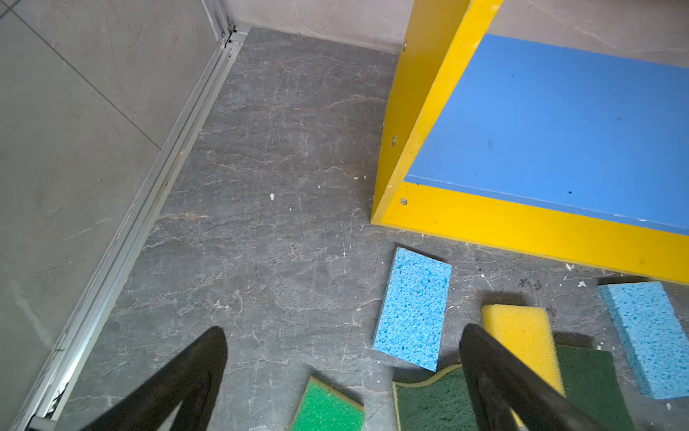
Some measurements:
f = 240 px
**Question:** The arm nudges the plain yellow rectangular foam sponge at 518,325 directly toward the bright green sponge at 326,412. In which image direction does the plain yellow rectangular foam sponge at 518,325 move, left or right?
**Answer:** left

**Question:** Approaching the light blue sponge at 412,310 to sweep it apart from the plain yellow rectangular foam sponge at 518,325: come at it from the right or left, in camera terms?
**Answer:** right

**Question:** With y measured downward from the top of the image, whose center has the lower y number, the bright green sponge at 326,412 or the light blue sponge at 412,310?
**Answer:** the light blue sponge

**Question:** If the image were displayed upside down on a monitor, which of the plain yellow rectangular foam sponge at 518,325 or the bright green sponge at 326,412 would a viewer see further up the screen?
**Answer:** the bright green sponge

